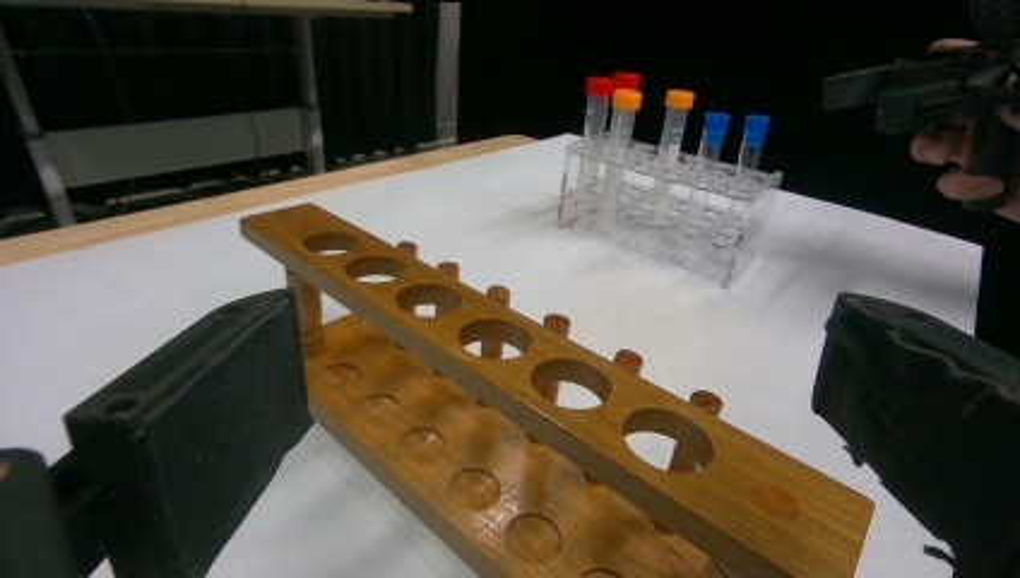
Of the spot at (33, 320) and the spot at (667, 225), the spot at (33, 320) is lower.
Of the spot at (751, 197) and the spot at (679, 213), the spot at (679, 213) is lower.
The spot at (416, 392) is 1.5 centimetres above the work surface.
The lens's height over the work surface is 17.9 centimetres.
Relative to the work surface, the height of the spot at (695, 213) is 4.5 centimetres.
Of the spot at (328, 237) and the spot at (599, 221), the spot at (599, 221) is lower.
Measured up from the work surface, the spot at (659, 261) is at 0.0 centimetres.
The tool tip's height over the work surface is 11.7 centimetres.
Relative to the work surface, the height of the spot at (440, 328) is 8.5 centimetres.
